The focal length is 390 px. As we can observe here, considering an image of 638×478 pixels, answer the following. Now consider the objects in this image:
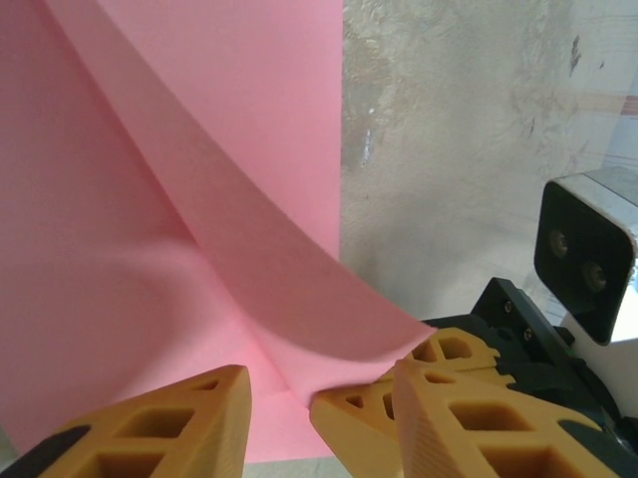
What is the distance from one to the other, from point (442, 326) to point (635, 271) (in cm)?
6.6

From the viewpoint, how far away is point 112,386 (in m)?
0.09

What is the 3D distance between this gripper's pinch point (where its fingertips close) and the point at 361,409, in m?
0.04

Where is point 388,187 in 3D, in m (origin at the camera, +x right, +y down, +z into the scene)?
(0.028, -0.019, 0.149)

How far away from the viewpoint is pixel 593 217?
0.363ft

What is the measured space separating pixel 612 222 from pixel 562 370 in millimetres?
59

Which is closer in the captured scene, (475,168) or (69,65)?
(69,65)

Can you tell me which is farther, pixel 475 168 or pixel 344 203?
pixel 475 168

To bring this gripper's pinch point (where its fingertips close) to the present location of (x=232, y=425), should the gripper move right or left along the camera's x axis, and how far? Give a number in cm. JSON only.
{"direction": "left", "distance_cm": 1.7}

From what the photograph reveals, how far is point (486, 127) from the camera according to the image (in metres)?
0.20

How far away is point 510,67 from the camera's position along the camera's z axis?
0.20m

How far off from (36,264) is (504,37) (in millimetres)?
207

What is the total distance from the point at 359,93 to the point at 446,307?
16.6cm

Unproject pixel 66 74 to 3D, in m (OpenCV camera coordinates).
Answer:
(-0.042, -0.027, 0.065)

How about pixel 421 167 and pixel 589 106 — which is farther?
pixel 589 106

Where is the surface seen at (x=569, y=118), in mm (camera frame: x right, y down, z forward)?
(215, -100, 324)

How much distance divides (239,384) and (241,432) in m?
0.01

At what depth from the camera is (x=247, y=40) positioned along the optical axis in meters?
0.09

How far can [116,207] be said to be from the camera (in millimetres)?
78

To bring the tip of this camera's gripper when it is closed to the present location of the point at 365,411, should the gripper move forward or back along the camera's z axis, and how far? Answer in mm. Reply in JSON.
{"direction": "forward", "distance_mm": 30}

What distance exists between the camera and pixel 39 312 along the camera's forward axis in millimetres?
73

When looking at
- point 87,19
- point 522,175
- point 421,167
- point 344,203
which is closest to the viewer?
point 87,19

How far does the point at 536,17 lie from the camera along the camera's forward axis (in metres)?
0.20

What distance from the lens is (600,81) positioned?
363 mm

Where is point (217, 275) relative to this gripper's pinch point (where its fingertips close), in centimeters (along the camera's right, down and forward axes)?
(-2.6, -2.4, 0.8)

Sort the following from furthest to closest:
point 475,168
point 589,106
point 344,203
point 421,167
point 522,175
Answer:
point 589,106
point 522,175
point 475,168
point 421,167
point 344,203

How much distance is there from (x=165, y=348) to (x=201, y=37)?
7.3 centimetres
